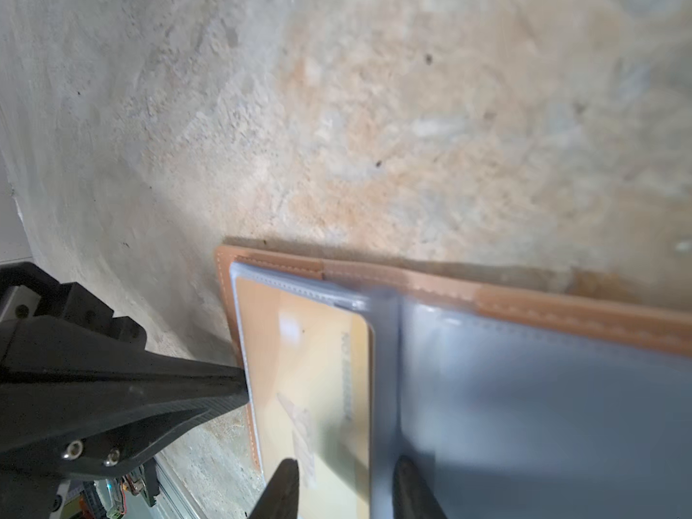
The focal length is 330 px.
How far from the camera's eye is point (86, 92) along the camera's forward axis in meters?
0.18

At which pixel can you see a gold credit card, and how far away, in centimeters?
(314, 361), 9.2 centimeters

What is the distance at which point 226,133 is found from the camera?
11.4cm

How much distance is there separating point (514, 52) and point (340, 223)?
0.05 metres

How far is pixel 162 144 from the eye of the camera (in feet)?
0.47

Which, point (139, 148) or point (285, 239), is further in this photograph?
point (139, 148)

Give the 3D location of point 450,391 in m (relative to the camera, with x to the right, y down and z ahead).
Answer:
(0.024, 0.029, 0.074)

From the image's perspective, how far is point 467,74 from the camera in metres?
0.07

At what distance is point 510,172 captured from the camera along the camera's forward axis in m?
0.06

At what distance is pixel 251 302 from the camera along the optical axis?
108 mm

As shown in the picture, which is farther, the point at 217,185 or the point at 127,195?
the point at 127,195

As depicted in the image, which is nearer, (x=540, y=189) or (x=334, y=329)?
(x=540, y=189)

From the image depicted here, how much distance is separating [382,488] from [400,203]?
7.3 centimetres

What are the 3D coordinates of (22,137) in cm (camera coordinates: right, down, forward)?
(-29.5, -10.4, 30.2)

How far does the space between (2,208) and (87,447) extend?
529 mm

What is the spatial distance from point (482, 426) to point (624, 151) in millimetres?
55

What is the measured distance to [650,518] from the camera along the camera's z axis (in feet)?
0.18

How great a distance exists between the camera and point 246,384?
0.12 m
